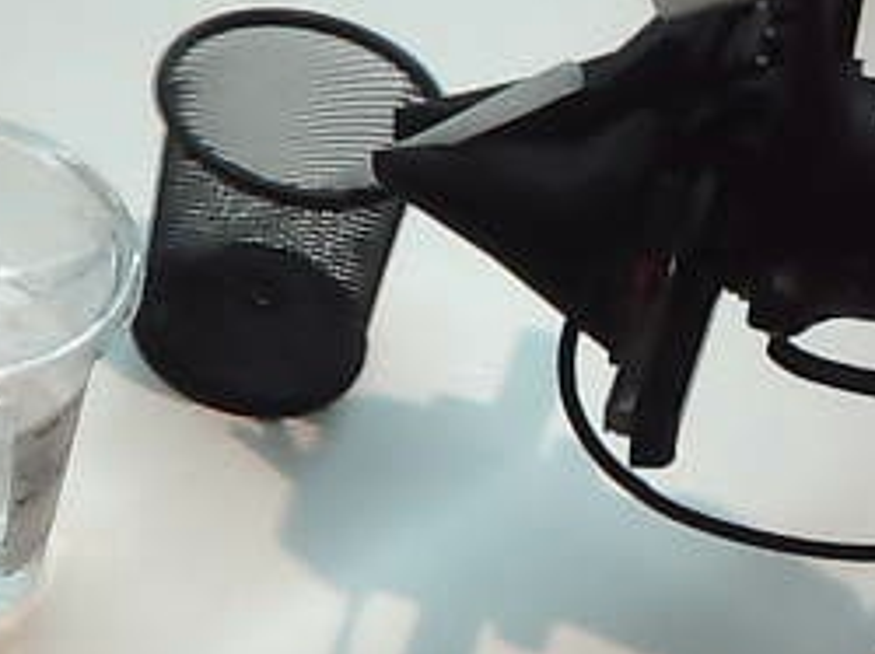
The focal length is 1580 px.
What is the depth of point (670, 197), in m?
0.375
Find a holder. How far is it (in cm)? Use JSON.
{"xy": [281, 218], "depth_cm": 46.8}
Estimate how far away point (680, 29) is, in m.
0.370
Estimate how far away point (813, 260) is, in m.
0.377
